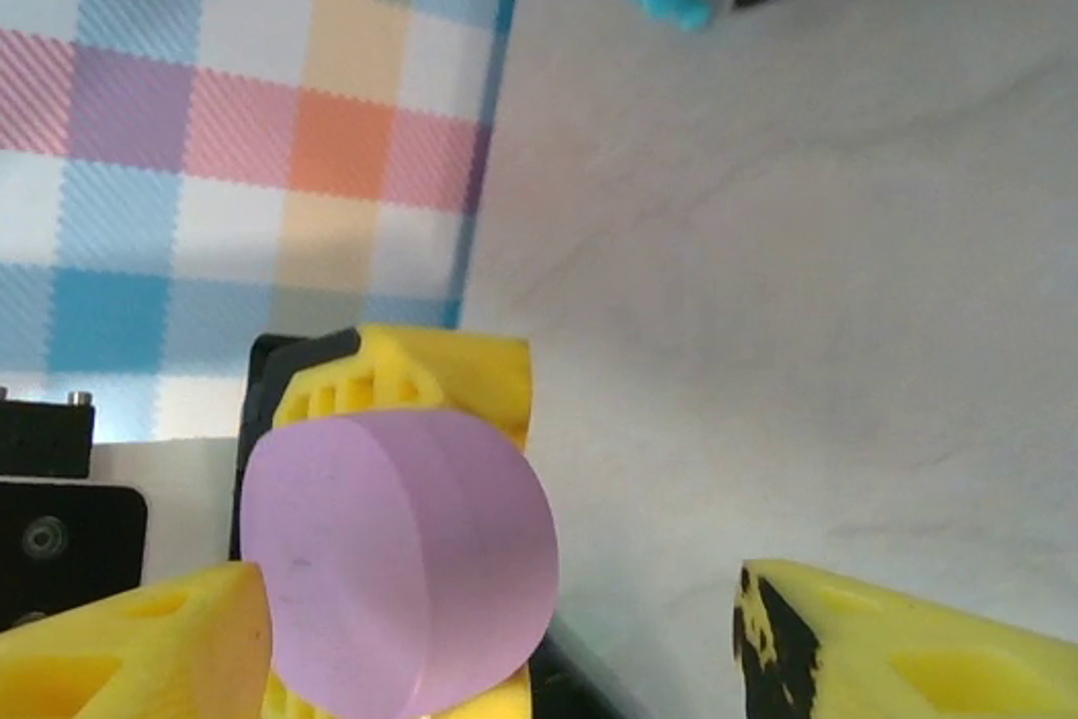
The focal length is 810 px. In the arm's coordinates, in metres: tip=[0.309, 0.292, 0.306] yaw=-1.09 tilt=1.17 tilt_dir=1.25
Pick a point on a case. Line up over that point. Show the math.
Case: at (398, 564)
Going straight down, the gripper lands at: (499, 603)
Gap right in the image ≈ -0.007 m
Gap up in the image ≈ 0.005 m
Image right, in the arm's axes = (cos(yaw), sin(yaw)) = (cos(-1.09), sin(-1.09)) = (0.462, -0.887)
Image up, in the arm's axes = (-sin(yaw), cos(yaw)) = (0.887, 0.462)
Move = gap right * image right + gap up * image up = -0.007 * (0.462, -0.887) + 0.005 * (0.887, 0.462) = (0.001, 0.009) m
New position = tip + move = (0.309, 0.292) + (0.001, 0.009) = (0.310, 0.301) m
Distance to move = sqrt(0.001^2 + 0.009^2) = 0.009 m
Lined up to begin with (within 0.02 m)? 0.009 < 0.02, so yes
